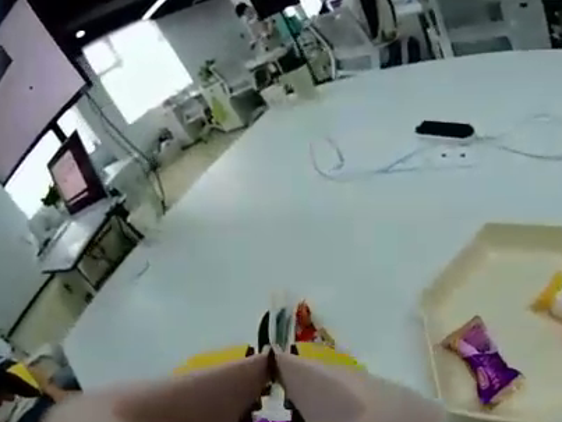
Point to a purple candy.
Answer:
[480, 362]

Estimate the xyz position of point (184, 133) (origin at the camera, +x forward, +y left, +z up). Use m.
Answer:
(4.394, 1.521, 1.239)

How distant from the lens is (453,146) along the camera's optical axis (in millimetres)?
427

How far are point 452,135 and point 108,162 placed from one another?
467.5 centimetres

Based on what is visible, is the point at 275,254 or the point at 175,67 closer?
the point at 275,254

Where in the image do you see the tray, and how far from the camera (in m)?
(512, 288), 0.217 m

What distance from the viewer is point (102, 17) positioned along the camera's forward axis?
3196mm

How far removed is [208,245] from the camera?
551 mm

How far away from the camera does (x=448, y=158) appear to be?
41.3 centimetres

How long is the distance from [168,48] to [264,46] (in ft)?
6.889

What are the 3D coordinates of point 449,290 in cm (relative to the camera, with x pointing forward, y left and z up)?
(25.0, -16.7, -7.9)

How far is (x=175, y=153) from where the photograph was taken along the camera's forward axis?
4548 millimetres

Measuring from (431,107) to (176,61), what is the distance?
542.1 cm

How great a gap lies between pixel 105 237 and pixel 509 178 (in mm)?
3642

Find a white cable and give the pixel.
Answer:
[519, 142]

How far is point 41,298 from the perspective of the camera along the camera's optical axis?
118.12 inches

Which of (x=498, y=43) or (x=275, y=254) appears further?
(x=498, y=43)

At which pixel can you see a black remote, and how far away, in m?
(442, 128), 0.458 m

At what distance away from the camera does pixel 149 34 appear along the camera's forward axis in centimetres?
434.0

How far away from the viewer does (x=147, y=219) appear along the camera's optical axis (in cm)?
65.8

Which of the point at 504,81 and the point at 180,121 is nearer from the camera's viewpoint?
the point at 504,81
